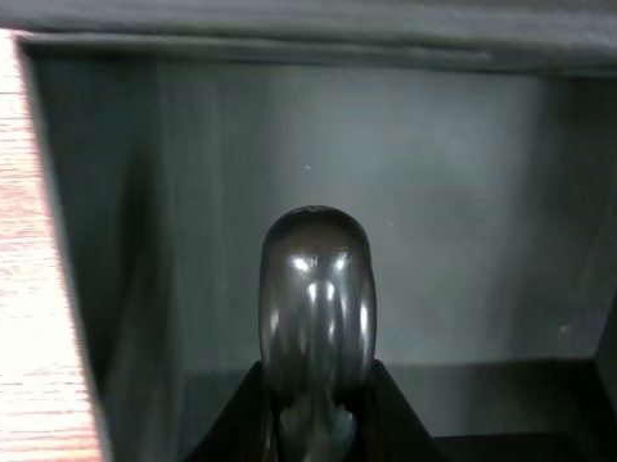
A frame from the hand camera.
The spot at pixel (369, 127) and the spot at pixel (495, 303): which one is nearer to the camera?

When the spot at pixel (369, 127) and the spot at pixel (495, 303) are compared by distance to the camera, the closer is the spot at pixel (369, 127).

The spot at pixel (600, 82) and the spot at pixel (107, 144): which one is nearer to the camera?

When the spot at pixel (600, 82) and the spot at pixel (107, 144) are compared by distance to the camera, the closer is the spot at pixel (107, 144).

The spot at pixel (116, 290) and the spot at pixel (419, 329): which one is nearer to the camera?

When the spot at pixel (116, 290) and the spot at pixel (419, 329) are compared by distance to the camera, the closer is the spot at pixel (116, 290).

